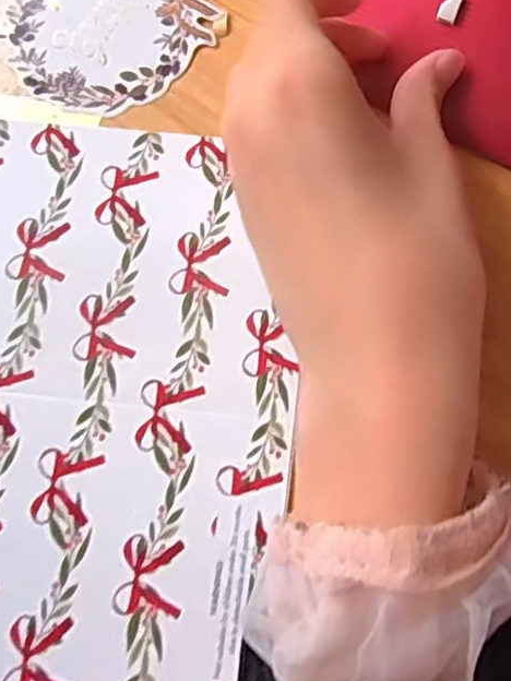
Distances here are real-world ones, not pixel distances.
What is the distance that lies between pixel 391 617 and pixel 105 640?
0.105 meters

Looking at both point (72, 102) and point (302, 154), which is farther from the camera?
point (72, 102)

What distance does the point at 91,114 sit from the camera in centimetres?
21.8

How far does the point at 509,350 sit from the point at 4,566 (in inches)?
6.11

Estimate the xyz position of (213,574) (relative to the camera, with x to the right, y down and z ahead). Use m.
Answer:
(-0.009, 0.060, 0.206)

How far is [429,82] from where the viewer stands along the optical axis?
0.183 metres

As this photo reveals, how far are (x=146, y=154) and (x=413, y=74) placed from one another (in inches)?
3.62

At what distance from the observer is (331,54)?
0.475 feet

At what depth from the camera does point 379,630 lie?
0.426 ft

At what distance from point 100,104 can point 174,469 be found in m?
0.120

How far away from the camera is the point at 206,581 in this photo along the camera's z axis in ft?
0.678

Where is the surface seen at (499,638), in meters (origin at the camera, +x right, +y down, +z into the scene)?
(0.052, 0.060, 0.149)

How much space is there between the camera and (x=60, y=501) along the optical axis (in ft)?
0.704

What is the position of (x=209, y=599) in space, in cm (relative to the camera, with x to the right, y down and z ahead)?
(-1.0, 6.6, 20.6)

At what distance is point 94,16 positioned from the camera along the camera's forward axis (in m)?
0.219

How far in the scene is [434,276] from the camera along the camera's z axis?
0.143 m

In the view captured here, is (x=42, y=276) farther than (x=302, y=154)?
Yes

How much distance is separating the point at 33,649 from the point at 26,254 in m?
0.108

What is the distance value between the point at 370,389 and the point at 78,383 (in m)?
0.103

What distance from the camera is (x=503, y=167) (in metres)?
0.194
